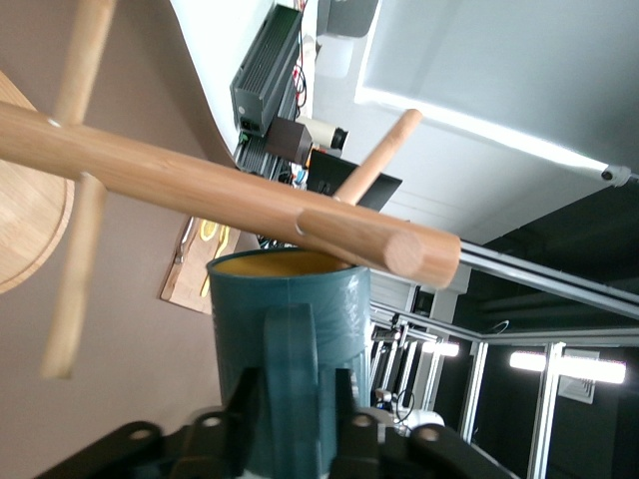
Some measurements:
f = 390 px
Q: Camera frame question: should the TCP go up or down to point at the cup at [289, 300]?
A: up
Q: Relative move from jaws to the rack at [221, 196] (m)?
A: left 0.030 metres, up 0.082 metres, back 0.002 metres
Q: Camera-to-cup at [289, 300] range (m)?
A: 0.145 metres
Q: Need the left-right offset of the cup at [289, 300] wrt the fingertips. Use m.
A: left 0.002 metres
